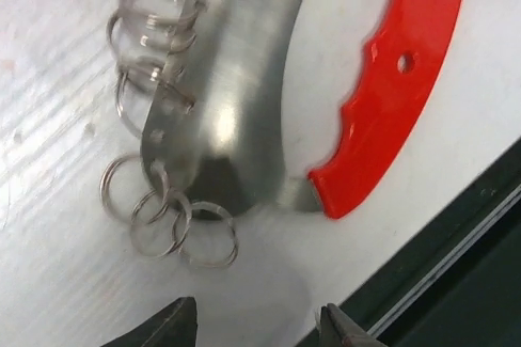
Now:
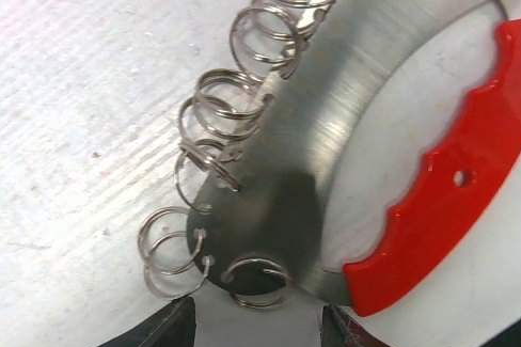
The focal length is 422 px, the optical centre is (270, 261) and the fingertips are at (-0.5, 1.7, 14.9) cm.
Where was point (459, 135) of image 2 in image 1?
[398, 13]
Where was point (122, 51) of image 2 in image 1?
out of view
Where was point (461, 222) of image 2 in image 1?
[406, 110]
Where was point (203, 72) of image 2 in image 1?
out of view
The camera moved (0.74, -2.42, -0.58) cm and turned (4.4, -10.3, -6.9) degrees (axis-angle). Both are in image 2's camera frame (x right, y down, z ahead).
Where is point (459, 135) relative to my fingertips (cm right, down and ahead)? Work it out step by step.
Match in image 1: (398, 13)
Lens distortion: small
Without the rotation = (398, 13) rotated by (-4.4, 10.3, 6.9) degrees = (508, 59)
Parallax in y = 59 − 135 = -76 px
Pixels from centre = 59 − 261 = -202 px
Depth = (focal length × move down − pixels from centre × move ahead) ÷ parallax = (422 × (-2.42) − (-202) × (-0.58)) ÷ (-76) = (-1021.24 − 117.16) ÷ (-76) = -1138.4 ÷ (-76) = 15.0 cm
Right of the camera = (x − centre x) × depth ÷ focal length = (459 − 270) × 15.0 ÷ 422 = 6.7 cm
Down from the camera = (y − centre y) × depth ÷ focal length = (135 − 261) × 15.0 ÷ 422 = -4.5 cm
Offset = (right, down, depth) − fingertips = (6.7, -4.5, 15.0) − (-0.5, 1.7, 14.9) = (7.2, -6.2, 0.1) cm
Between the fingers? no
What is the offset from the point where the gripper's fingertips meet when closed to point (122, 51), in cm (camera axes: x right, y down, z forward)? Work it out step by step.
Match in image 1: out of view, so can't triangulate
Depth by eye ≈ 13.5 cm
Right of the camera = (x − centre x) × depth ÷ focal length = (122 − 270) × 13.5 ÷ 422 = -4.7 cm
Down from the camera = (y − centre y) × depth ÷ focal length = (51 − 261) × 13.5 ÷ 422 = -6.7 cm
Offset = (right, down, depth) − fingertips = (-4.7, -6.7, 13.5) − (-0.5, 1.7, 14.9) = (-4.2, -8.4, -1.4) cm
Between the fingers? no
